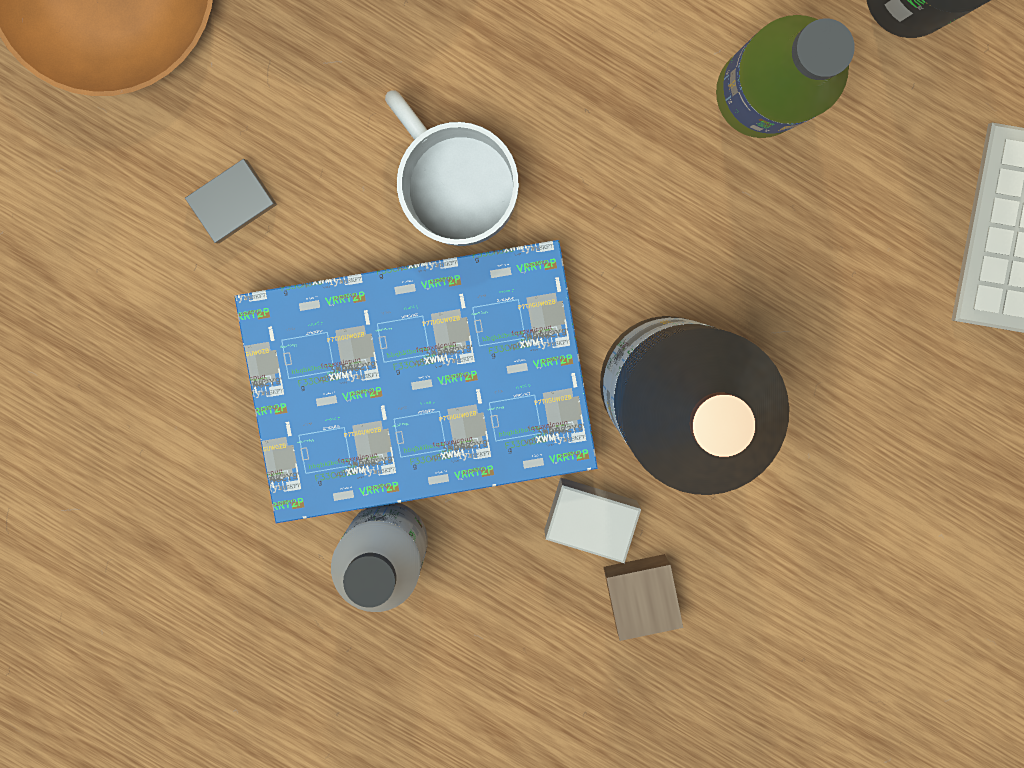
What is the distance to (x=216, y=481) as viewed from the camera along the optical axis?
1.155 meters

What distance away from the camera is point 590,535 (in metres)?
1.113

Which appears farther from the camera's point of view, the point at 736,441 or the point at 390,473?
the point at 390,473

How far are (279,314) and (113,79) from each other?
0.190m

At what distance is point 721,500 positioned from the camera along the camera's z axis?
1156 mm

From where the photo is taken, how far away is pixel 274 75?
113.7 centimetres

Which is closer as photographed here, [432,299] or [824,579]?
[432,299]

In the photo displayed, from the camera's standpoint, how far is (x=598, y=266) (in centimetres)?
114.6

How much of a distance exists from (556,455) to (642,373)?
0.632ft

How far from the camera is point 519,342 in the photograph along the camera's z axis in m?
1.087

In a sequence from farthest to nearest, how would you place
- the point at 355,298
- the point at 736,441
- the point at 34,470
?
1. the point at 34,470
2. the point at 355,298
3. the point at 736,441

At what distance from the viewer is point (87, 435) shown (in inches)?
45.40

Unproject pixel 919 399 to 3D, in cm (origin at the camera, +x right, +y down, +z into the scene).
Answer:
(26.9, 1.0, 115.2)

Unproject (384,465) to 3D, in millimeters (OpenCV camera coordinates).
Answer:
(-80, 51, 1092)

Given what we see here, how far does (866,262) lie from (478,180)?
0.853 ft

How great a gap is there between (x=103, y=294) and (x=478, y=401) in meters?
0.263

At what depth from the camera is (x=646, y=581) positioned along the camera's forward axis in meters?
1.118
